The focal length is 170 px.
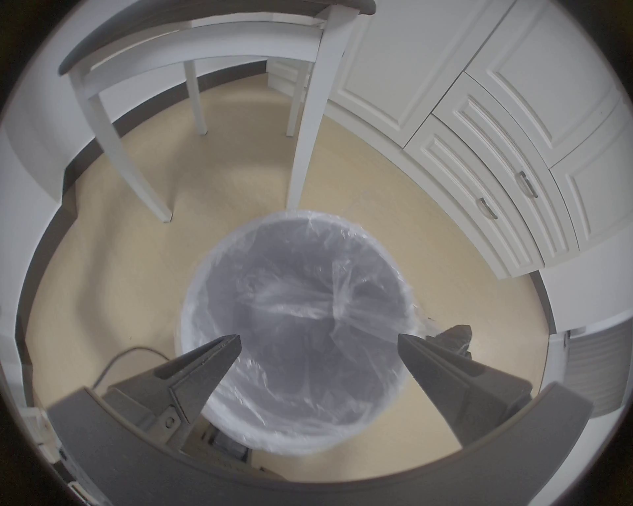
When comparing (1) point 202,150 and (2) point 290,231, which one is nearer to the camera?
(2) point 290,231

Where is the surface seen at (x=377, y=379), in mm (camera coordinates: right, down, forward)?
(66, 136, 154)

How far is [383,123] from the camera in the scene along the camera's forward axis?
535 mm

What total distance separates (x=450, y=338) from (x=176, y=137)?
1.044m

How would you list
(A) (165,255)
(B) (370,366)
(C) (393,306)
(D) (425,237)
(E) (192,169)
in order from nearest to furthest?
(B) (370,366) < (C) (393,306) < (A) (165,255) < (E) (192,169) < (D) (425,237)

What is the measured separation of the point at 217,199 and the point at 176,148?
32.0cm

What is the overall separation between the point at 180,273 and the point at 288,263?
0.311m

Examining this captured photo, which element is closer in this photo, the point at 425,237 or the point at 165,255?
the point at 165,255

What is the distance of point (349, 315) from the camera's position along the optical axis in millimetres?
207

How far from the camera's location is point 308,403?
141 millimetres

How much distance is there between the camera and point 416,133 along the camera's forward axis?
48.5 cm

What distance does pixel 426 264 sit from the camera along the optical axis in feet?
1.655

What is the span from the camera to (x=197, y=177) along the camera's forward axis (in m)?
0.420

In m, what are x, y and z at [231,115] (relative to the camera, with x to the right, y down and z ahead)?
(-0.351, -0.571, 0.542)

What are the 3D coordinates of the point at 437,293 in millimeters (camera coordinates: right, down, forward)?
(392, 127, 479)

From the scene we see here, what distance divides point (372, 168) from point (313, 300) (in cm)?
58.6

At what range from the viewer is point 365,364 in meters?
0.174

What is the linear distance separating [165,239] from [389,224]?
25.31 inches

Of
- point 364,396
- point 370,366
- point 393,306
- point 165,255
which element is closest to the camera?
point 364,396

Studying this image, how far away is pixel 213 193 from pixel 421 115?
71.1 centimetres

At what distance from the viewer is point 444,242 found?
0.566 m

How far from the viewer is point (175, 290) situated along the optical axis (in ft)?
1.045
